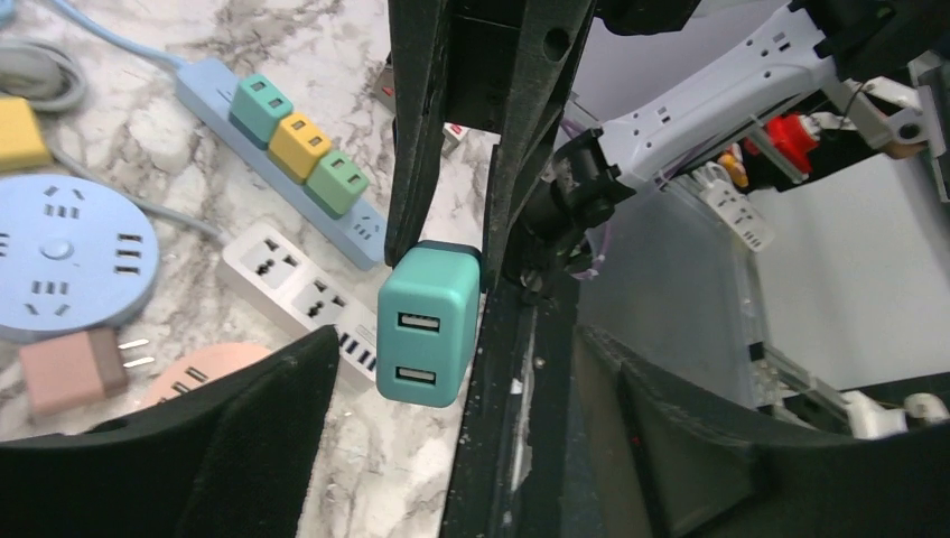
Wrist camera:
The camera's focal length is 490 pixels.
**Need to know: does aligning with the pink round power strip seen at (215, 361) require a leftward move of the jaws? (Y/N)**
Y.

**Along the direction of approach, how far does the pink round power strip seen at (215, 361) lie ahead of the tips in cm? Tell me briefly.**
About 8.5 cm along the axis.

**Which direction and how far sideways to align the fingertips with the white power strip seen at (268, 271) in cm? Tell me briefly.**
Something like 15.4 cm to the left.

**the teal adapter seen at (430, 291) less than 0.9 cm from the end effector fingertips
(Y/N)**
N.

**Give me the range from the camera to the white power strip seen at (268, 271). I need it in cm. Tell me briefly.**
37.2 cm or so.

